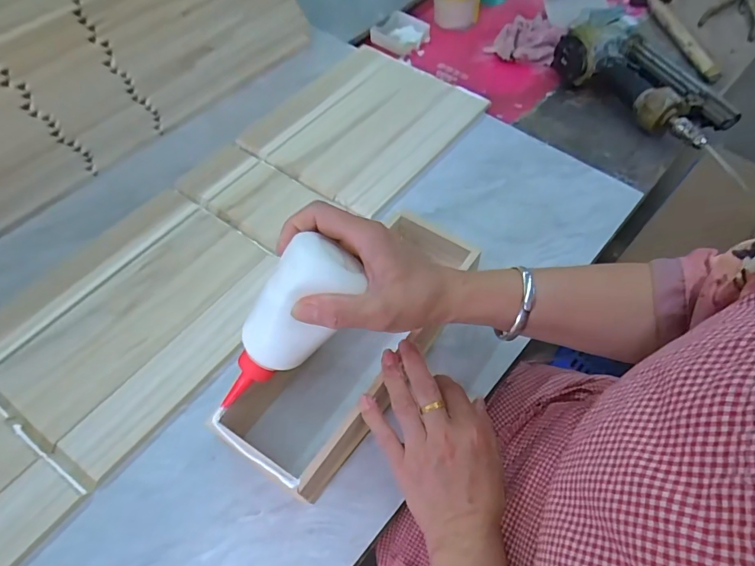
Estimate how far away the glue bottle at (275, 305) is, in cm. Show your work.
Edge pixels: (338, 245), (221, 408)
Real size ≈ 14.7 cm
Size in pixels = sqrt((338 - 221)^2 + (408 - 245)^2) = 201 px
Focal length ≈ 450 px
Distance = focal length * real size / size in pixels = 450 * 14.7 / 201 = 32.9 cm
